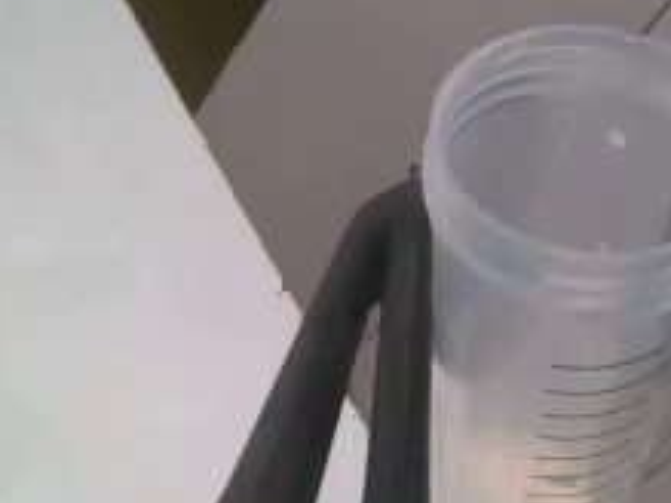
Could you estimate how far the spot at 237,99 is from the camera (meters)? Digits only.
1.429

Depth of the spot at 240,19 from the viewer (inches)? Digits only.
90.0

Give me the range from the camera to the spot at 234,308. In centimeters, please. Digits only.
46.0

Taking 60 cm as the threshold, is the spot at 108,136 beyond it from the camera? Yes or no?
no

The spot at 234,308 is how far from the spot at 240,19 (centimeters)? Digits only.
191.3

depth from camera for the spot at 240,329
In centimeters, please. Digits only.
45.4

